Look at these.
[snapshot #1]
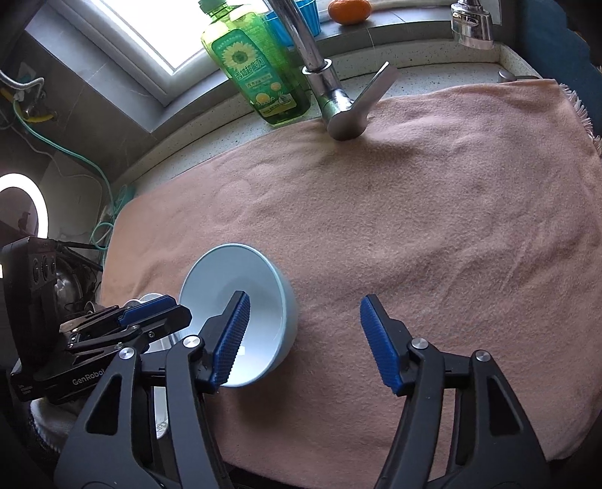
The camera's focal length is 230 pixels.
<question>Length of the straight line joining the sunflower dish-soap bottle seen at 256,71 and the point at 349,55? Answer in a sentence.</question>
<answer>A straight line from the sunflower dish-soap bottle seen at 256,71 to the point at 349,55 would be 6.4 inches long.</answer>
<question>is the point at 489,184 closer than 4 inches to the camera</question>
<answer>nope</answer>
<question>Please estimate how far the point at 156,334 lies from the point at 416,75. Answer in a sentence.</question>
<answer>The point at 416,75 lies at a distance from the point at 156,334 of about 18.4 inches.</answer>
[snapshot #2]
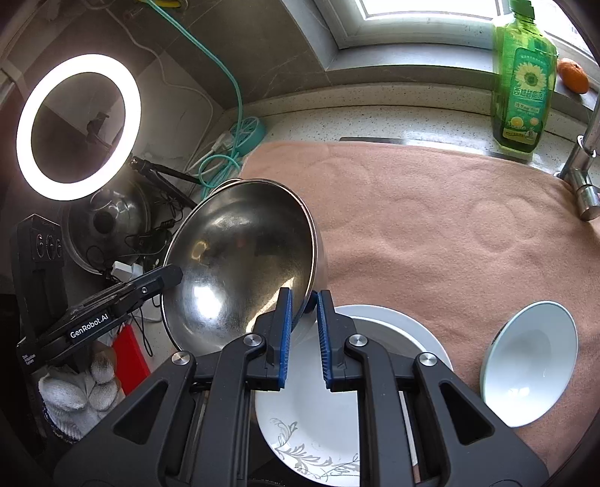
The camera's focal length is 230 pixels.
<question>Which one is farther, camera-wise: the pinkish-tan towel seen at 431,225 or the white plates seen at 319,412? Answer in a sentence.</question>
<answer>Between the pinkish-tan towel seen at 431,225 and the white plates seen at 319,412, the one lying at greater depth is the pinkish-tan towel.</answer>
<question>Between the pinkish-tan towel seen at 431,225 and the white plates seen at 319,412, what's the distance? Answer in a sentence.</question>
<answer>The distance separating the pinkish-tan towel seen at 431,225 and the white plates seen at 319,412 is roughly 9.3 inches.</answer>
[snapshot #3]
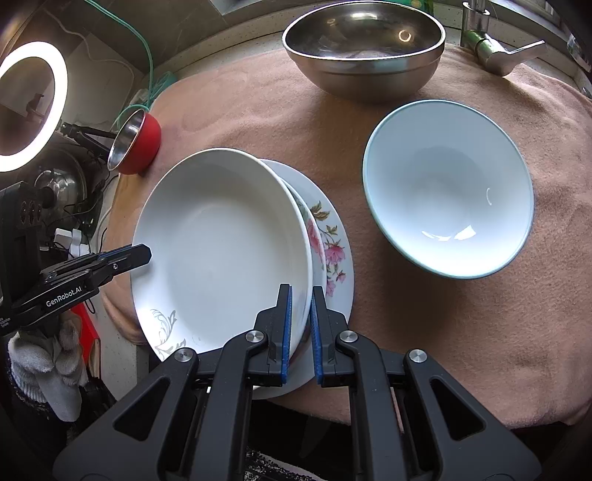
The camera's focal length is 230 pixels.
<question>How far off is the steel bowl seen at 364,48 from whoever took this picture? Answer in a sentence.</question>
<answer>The camera's distance to the steel bowl seen at 364,48 comes out to 6.4 inches.</answer>
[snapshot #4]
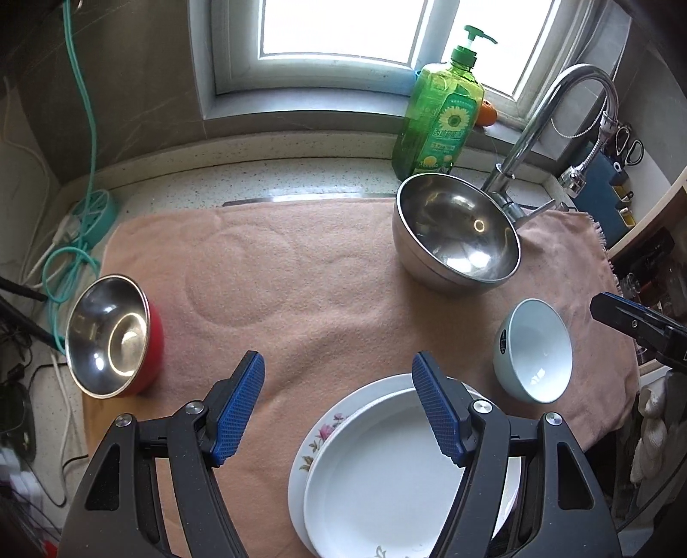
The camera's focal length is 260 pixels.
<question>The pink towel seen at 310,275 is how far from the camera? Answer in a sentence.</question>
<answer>The pink towel seen at 310,275 appears at a camera distance of 10.5 inches.</answer>
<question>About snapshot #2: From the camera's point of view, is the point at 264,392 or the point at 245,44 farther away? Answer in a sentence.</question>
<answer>As for the point at 245,44 and the point at 264,392, the farther away is the point at 245,44.</answer>
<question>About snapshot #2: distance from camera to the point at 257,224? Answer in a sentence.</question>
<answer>Relative to the camera, the point at 257,224 sits at a depth of 7.3 inches.</answer>
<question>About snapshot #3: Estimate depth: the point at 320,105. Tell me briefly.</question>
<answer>The depth of the point at 320,105 is 7.9 inches.</answer>
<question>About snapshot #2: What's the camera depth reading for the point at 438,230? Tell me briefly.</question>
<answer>The depth of the point at 438,230 is 8.8 inches.</answer>
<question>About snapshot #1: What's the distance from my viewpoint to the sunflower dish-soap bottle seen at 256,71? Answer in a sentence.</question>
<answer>The sunflower dish-soap bottle seen at 256,71 lies at roughly 10.0 inches from the camera.</answer>
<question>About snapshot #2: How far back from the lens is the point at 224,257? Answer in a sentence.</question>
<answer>The point at 224,257 appears at a camera distance of 7.6 inches.</answer>
